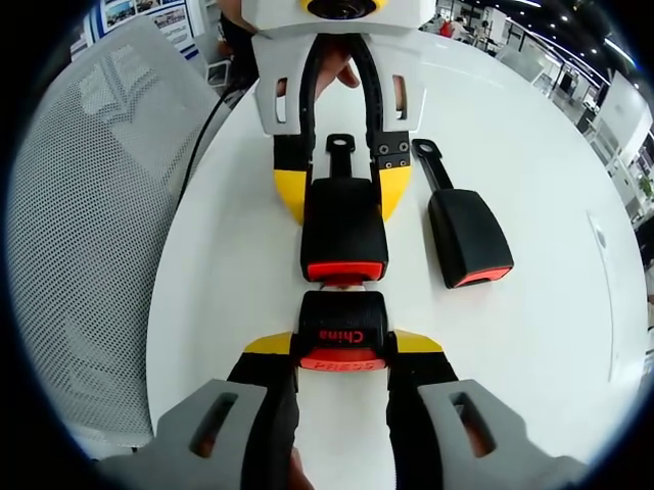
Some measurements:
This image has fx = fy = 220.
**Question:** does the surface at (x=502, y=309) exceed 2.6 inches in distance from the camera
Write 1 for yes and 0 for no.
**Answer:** 1

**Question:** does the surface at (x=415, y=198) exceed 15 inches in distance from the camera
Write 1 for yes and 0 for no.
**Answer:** 0

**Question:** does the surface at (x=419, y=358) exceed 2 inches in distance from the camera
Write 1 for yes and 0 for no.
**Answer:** 1

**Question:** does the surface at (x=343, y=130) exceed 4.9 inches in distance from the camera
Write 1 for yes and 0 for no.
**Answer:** 1

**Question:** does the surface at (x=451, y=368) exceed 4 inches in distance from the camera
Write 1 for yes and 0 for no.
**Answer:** 0

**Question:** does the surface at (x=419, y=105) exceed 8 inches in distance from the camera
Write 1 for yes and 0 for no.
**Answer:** 0

